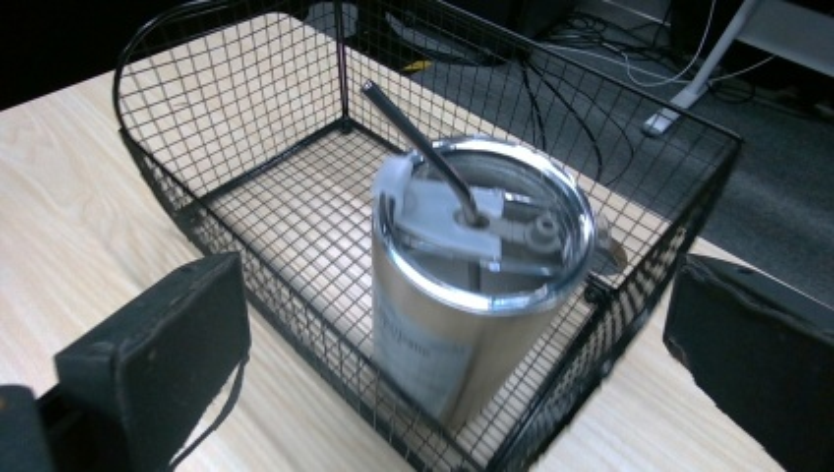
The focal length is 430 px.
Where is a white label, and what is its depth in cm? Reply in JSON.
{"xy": [423, 360], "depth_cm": 18.2}
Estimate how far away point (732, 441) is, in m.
0.287
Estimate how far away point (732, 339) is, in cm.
6.9
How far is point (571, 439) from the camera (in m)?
0.280
